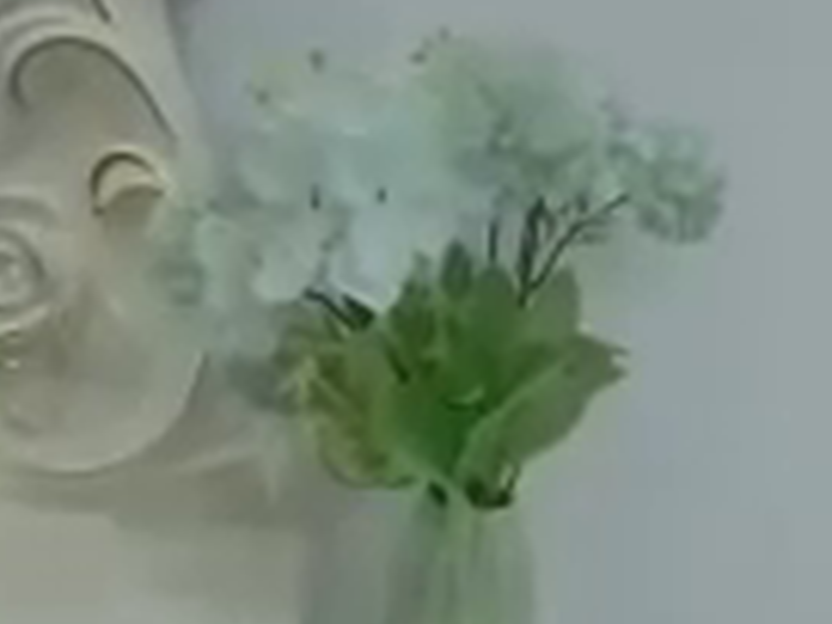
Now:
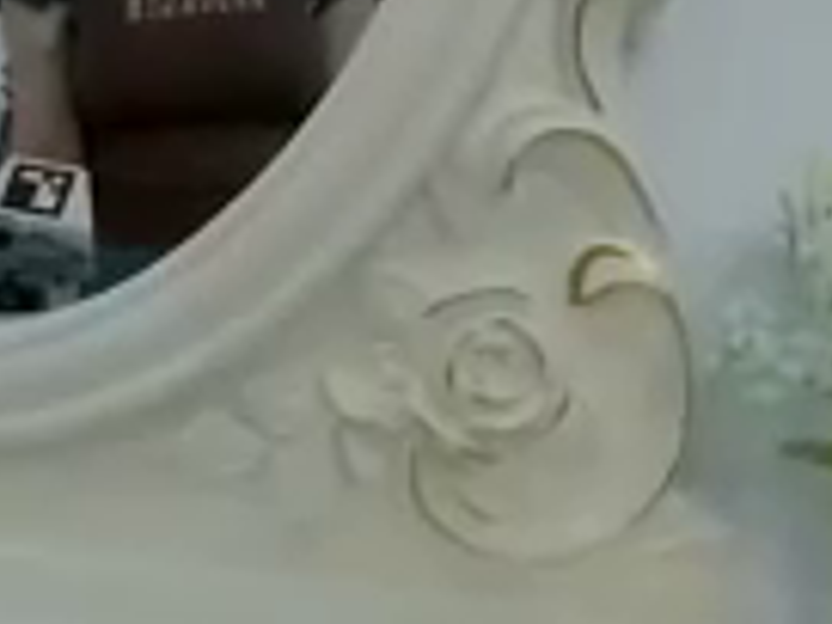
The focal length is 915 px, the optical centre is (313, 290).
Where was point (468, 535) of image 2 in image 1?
[5, 447]
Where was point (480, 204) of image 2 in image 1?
out of view
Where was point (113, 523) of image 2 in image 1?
out of view
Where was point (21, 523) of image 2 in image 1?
out of view
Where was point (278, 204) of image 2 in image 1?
out of view
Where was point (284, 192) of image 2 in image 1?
out of view
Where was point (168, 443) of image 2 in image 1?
out of view
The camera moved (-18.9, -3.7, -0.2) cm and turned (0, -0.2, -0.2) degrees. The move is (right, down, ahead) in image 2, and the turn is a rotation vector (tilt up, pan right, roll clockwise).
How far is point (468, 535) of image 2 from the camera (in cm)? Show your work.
In image 1: (5, 447)
Lens distortion: too large to triangulate
Estimated depth ~ 36.9 cm
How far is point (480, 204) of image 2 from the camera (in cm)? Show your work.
In image 1: out of view, so can't triangulate
Estimated depth ~ 35.5 cm
